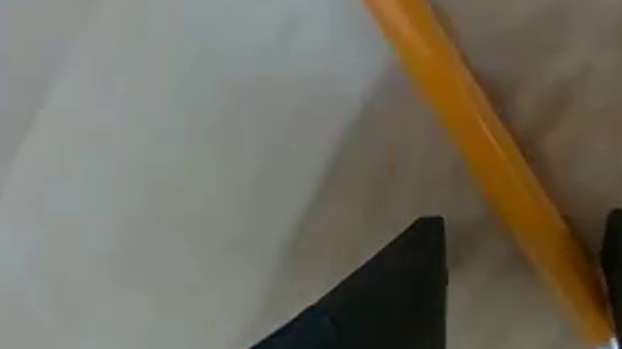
**Question:** How far from the camera would you say the orange pencil @ x=390, y=31 is? I need it in millimetres.
**Answer:** roughly 103 mm

**Question:** Need to know the nearer one: the surface at x=390, y=255 or the surface at x=251, y=62.
**Answer:** the surface at x=390, y=255

**Question:** The surface at x=62, y=317 vs the surface at x=519, y=106, which is nearer the lens?
**Answer:** the surface at x=519, y=106

**Question:** I need to know which of the surface at x=132, y=293 and the surface at x=495, y=99 is farther from the camera.
**Answer:** the surface at x=132, y=293

**Question:** camera to the surface at x=201, y=257 distance pls
I need it in millimetres.
**Answer:** roughly 123 mm

**Question:** How much is the distance from the surface at x=251, y=62 to the orange pencil @ x=390, y=31? I need it in millimetres.
**Answer:** roughly 22 mm

